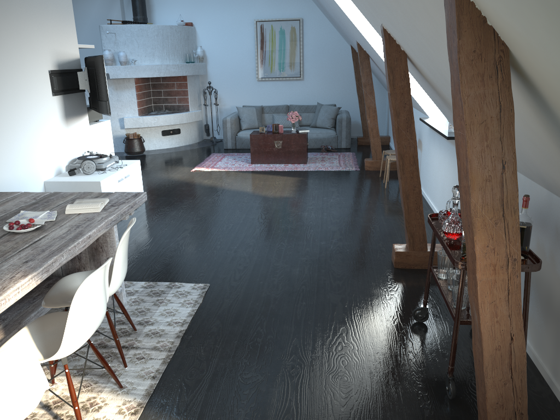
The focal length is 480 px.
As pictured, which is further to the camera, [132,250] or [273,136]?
[273,136]

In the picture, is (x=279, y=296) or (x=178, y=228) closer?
(x=279, y=296)

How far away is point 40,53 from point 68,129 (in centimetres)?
86

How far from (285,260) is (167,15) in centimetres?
767

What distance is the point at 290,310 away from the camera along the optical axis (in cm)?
331

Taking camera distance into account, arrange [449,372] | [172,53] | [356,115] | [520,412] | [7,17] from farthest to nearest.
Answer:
[356,115]
[172,53]
[7,17]
[449,372]
[520,412]

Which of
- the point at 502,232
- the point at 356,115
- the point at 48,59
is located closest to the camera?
the point at 502,232

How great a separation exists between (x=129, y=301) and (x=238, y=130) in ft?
21.0

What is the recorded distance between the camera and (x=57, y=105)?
5.20 m

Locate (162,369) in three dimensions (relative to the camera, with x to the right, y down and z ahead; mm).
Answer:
(-659, 891, 2710)

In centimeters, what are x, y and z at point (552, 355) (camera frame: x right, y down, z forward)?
(140, 75, 249)

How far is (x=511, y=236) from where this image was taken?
162 centimetres

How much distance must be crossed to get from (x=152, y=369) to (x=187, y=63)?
7.90 m

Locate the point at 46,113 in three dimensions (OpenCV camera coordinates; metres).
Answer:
(-2.41, -1.00, 5.00)

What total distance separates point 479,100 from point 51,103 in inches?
187

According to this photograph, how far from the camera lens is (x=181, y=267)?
4.05 m

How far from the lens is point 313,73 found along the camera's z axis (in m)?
10.0

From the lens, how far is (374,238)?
181 inches

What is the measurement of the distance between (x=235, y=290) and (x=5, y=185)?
2421 millimetres

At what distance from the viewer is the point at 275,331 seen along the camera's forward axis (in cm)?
306

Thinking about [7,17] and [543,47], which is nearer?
[543,47]

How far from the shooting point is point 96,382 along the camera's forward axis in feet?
8.56

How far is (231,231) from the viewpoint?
4.88 meters
